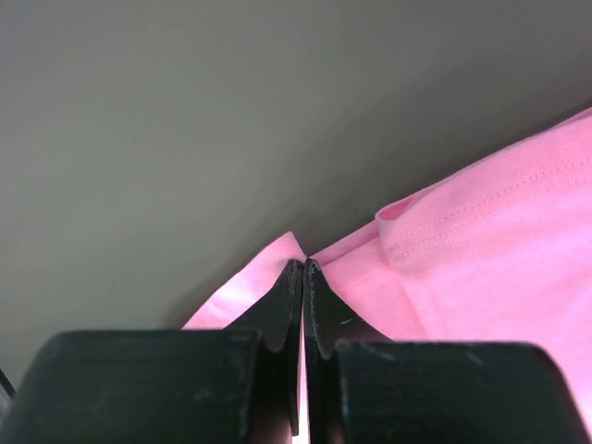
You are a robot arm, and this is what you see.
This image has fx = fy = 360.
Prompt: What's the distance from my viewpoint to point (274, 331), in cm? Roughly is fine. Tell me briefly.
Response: The z-distance from the camera to point (274, 331) is 8 centimetres.

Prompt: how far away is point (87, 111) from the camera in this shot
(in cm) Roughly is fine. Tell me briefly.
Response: The camera is separated from point (87, 111) by 16 centimetres.

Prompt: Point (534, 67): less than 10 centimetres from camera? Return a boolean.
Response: false

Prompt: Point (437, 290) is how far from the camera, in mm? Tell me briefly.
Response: From the lens, point (437, 290) is about 156 millimetres away.

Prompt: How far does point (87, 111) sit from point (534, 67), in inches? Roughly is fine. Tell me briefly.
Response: The distance separating point (534, 67) and point (87, 111) is roughly 7 inches.

